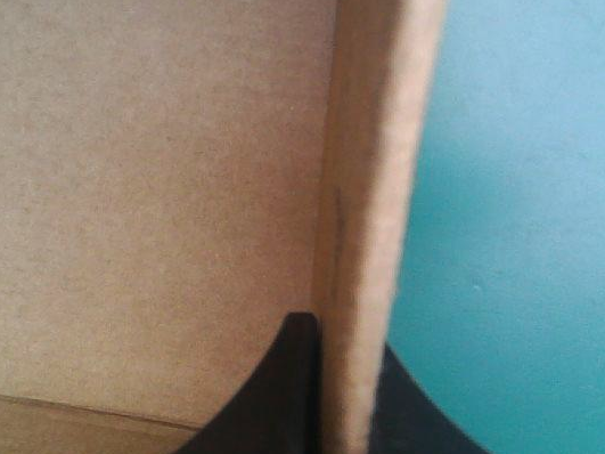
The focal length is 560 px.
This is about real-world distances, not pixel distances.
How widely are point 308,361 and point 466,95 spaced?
9.6 cm

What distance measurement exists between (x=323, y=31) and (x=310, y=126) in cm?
2.7

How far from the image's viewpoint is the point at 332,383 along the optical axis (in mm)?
93

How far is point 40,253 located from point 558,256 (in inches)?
6.42

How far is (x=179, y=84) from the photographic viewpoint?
6.68 inches

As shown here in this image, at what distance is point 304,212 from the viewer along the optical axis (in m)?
0.175

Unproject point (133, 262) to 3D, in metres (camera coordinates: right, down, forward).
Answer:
(-0.054, 0.011, 0.185)

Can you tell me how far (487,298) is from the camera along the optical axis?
0.173 meters

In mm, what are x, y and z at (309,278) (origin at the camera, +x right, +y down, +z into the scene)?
(2, 16, 179)

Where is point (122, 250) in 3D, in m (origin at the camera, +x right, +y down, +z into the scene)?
(-0.058, 0.007, 0.185)

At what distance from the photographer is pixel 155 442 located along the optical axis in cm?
18.5

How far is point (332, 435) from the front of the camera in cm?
8.9

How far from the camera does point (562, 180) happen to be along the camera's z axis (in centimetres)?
16.0

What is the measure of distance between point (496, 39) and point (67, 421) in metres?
0.178

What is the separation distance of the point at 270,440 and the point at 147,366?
0.423ft

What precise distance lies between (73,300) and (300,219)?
81 millimetres

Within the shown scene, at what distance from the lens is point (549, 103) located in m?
0.154

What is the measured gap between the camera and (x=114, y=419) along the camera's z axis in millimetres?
195
